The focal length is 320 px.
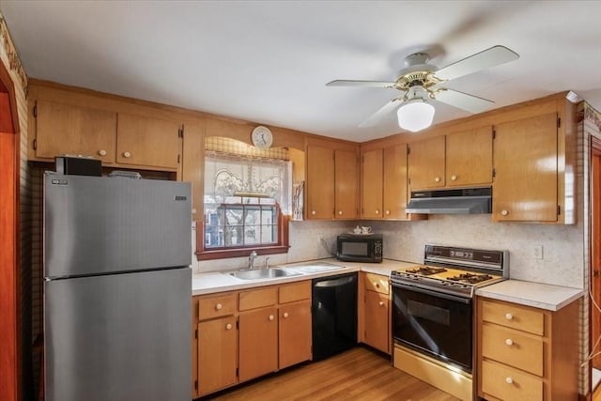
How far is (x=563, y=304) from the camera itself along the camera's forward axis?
6.94 feet

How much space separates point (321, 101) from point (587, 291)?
251cm

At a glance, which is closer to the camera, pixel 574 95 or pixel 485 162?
pixel 574 95

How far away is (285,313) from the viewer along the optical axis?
9.12 ft

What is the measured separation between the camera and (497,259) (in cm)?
282

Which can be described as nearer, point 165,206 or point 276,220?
point 165,206

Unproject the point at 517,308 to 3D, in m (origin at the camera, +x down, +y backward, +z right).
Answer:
(0.75, -2.20, 1.51)

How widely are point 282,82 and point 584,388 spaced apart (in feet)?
10.3

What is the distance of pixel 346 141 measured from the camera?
3.77m

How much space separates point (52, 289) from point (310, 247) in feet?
8.26

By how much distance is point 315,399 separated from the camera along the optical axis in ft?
8.05

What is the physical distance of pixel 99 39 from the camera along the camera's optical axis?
1.58m

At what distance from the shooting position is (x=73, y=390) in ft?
5.62

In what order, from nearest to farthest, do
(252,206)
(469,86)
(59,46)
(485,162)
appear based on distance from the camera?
1. (59,46)
2. (469,86)
3. (485,162)
4. (252,206)

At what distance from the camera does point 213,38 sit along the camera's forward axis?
1561 millimetres

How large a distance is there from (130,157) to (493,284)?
3026mm

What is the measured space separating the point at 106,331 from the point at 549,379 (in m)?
2.77

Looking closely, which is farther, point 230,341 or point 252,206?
point 252,206

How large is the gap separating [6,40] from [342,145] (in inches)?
116

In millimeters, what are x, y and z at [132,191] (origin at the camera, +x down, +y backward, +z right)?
(-56, -1891, -1005)

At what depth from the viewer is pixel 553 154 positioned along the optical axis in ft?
7.56

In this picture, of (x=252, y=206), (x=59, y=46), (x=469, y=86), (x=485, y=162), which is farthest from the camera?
(x=252, y=206)

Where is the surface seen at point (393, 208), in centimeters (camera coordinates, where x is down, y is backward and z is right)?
(8, -347, 103)
